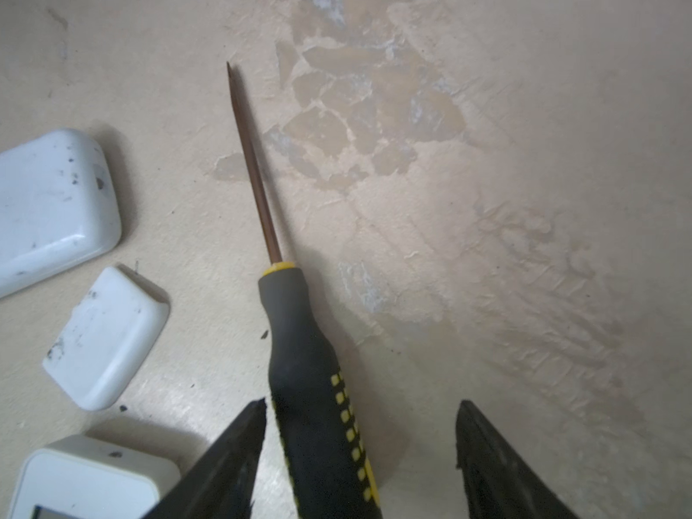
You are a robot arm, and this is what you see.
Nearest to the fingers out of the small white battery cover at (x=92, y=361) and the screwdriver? screwdriver
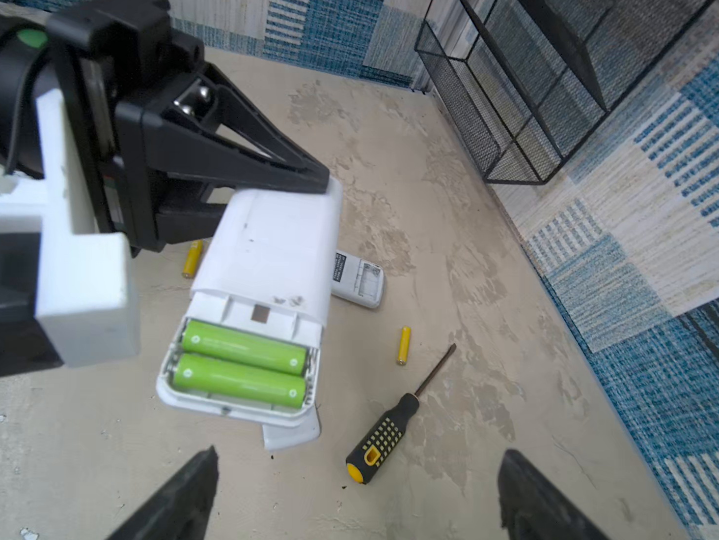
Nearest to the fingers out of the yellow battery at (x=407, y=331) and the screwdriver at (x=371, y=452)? screwdriver
